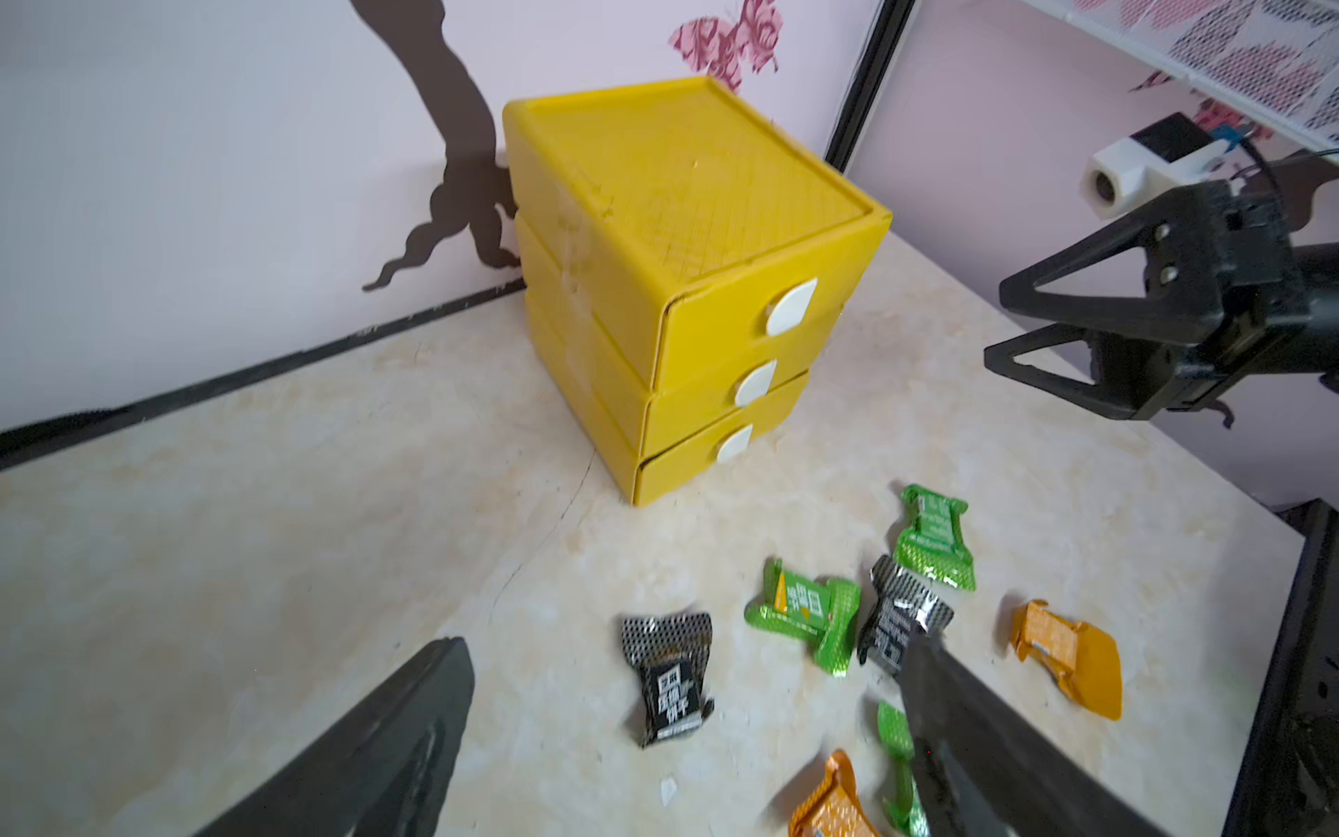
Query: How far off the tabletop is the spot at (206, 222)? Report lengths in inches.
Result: Its height is 4.1 in.
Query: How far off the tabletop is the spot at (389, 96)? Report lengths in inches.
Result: Its height is 6.7 in.
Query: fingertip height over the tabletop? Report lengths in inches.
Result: The tips are 10.5 in up.
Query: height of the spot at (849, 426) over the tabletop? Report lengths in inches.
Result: Its height is 0.0 in.
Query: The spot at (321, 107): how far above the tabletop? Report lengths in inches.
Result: Its height is 6.6 in.
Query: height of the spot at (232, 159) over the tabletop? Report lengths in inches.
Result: It's 5.6 in up.
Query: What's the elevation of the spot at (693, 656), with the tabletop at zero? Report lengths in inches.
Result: Its height is 0.7 in.
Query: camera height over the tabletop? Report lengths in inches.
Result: The camera is at 14.6 in.
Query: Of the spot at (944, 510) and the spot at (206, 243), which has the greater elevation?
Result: It's the spot at (206, 243).
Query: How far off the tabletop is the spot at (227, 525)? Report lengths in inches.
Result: It's 0.0 in up.
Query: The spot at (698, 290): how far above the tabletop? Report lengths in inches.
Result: It's 8.7 in up.
